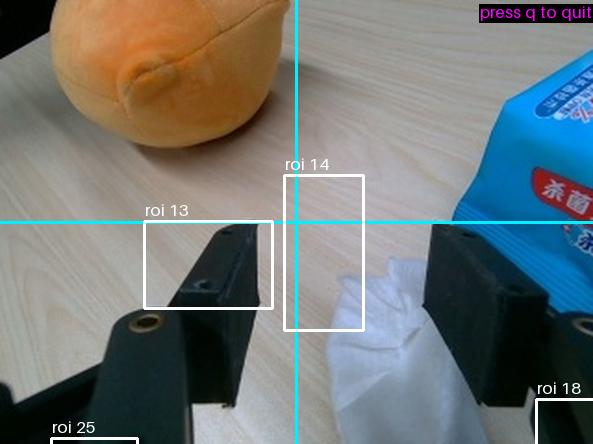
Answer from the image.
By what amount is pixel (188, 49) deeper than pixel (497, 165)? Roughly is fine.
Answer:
Pixel (188, 49) is 62 mm farther back.
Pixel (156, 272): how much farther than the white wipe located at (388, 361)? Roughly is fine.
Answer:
67 mm more distance.
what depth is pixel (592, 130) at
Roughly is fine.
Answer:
Approximately 112 mm.
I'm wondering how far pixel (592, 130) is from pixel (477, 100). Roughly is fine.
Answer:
Approximately 124 mm.
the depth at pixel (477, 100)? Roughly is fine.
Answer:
Roughly 226 mm.
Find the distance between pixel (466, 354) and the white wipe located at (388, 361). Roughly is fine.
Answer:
It comes to 64 mm.
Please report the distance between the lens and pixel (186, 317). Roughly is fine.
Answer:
It's 72 mm away.
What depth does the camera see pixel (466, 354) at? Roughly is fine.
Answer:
About 82 mm from the camera.
